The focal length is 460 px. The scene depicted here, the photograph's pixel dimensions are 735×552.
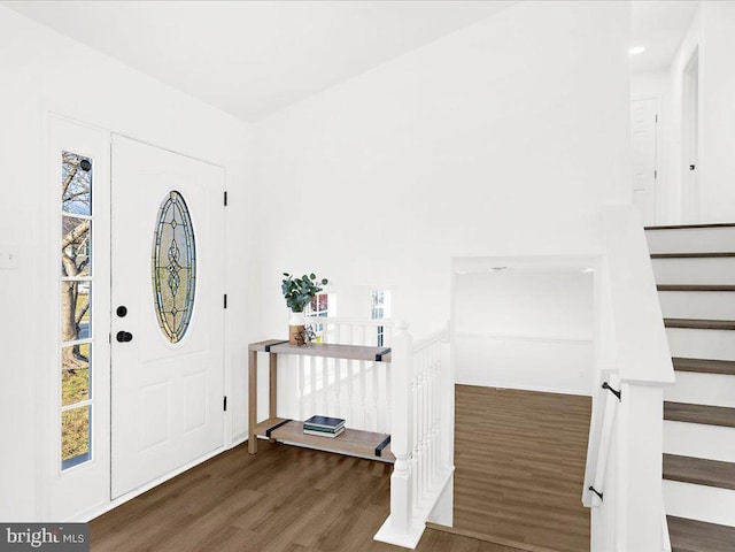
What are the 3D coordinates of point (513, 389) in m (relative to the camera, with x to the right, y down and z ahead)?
(1.99, 1.54, 6.25)

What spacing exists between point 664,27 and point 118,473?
571 centimetres

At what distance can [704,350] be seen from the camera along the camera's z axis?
90.9 inches

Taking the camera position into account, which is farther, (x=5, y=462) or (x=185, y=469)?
(x=185, y=469)

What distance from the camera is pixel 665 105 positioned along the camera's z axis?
5082 mm

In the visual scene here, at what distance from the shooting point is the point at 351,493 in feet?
9.32

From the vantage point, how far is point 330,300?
14.0 ft

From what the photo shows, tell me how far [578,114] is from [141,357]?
310cm

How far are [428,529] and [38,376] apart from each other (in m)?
2.09

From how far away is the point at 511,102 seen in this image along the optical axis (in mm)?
3002

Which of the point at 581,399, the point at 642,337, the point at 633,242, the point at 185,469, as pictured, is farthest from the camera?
the point at 581,399

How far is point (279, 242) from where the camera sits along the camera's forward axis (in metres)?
3.75

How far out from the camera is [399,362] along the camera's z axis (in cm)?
229

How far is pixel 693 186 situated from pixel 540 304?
2473 millimetres

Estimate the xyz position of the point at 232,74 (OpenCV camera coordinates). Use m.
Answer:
(-0.89, -1.33, 3.04)

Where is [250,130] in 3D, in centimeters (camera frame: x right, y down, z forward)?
(-97, -121, 381)

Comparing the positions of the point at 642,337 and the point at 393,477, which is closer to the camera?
the point at 642,337

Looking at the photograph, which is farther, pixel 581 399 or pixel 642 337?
pixel 581 399

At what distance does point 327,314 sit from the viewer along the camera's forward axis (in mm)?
4285

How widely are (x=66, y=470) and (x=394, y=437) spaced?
1733 mm

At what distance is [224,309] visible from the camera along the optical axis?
3.51 meters

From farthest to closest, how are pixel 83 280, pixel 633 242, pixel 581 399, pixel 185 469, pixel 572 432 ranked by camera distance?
pixel 581 399 > pixel 572 432 > pixel 185 469 > pixel 83 280 > pixel 633 242

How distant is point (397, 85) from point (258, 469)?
9.43 feet
